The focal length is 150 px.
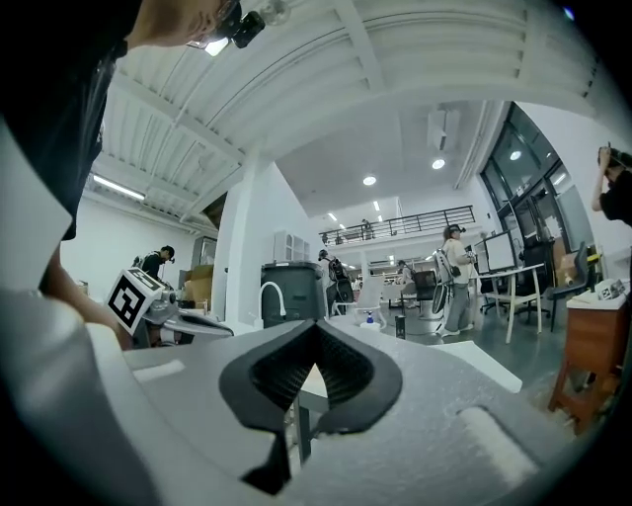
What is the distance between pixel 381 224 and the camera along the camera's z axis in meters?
6.18

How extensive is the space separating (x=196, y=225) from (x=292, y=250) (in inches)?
112.04

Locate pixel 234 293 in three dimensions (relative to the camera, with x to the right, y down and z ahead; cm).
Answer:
(-69.3, 36.8, 115.5)

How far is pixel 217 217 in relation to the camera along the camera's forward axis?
9.687 ft

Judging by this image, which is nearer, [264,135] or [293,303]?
[293,303]

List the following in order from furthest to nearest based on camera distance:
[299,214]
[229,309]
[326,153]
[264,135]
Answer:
1. [326,153]
2. [299,214]
3. [264,135]
4. [229,309]

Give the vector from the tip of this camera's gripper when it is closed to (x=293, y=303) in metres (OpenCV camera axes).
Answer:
(-0.187, 0.421, 1.150)

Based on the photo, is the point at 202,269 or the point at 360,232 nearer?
the point at 202,269

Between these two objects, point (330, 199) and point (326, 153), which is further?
point (330, 199)

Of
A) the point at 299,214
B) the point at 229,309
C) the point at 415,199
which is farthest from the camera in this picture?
the point at 415,199

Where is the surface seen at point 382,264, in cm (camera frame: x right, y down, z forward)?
(286.4, 62.6, 608.4)

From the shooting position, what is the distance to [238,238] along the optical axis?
1.28 meters

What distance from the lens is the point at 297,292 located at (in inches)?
50.33

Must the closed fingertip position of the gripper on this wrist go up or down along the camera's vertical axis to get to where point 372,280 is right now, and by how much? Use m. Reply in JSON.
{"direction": "down", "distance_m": 0.300}

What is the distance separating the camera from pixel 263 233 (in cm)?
146.6

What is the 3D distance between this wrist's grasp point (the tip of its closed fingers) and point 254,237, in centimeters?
139.1

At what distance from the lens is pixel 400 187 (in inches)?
222.91

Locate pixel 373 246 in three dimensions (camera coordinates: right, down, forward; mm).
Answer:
(2415, -136, 6002)

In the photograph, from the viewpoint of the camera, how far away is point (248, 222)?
1.31 meters

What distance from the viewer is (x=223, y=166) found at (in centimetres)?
195.5

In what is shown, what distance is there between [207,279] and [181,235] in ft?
8.89

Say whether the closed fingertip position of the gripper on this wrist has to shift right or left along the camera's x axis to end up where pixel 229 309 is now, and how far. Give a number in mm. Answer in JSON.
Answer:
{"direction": "left", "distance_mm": 745}

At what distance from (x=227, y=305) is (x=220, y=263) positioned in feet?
3.08

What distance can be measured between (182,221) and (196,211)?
0.80 m

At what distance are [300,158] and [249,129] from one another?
13.363ft

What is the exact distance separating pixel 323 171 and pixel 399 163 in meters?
3.05

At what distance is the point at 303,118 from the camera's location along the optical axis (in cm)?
130.9
